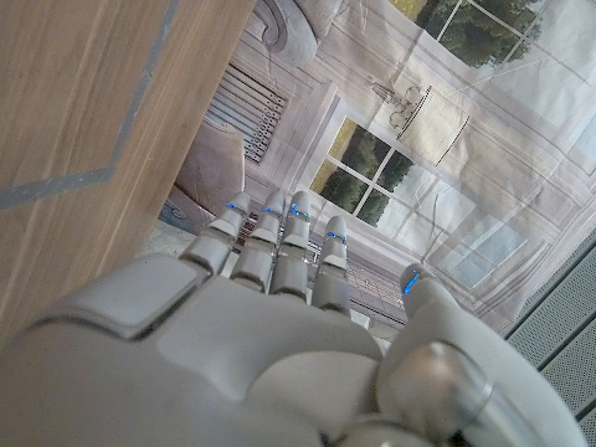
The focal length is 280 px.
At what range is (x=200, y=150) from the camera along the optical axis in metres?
0.583

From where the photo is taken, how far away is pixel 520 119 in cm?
54.1

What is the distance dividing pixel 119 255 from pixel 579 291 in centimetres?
170.1

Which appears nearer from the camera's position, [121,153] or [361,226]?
[121,153]

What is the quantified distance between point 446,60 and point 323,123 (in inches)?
10.24

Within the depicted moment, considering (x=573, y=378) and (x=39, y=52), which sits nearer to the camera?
(x=39, y=52)

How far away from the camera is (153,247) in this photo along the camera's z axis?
25.22 inches

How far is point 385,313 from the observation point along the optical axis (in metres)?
0.735

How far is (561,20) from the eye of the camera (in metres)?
0.476

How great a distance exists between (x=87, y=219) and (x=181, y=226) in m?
0.296

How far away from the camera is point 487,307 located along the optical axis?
2.326 ft

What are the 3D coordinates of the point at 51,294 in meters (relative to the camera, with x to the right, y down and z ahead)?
(-0.304, 0.082, 0.350)

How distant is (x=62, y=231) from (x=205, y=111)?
1.074 feet

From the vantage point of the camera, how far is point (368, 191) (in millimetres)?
641

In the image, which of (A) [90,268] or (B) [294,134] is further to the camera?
(B) [294,134]

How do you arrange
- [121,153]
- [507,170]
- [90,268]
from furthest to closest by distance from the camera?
1. [507,170]
2. [90,268]
3. [121,153]

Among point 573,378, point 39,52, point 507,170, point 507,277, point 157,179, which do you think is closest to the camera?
point 39,52

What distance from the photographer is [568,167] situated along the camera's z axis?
0.561 metres

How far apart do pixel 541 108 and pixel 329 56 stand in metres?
0.425

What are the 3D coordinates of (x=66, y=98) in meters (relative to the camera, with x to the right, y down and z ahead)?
(-0.178, -0.089, 0.223)

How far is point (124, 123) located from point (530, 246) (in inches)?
31.94

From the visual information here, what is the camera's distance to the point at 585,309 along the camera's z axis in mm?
1110

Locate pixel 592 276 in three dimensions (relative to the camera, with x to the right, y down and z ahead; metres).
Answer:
(1.275, 0.211, 1.137)
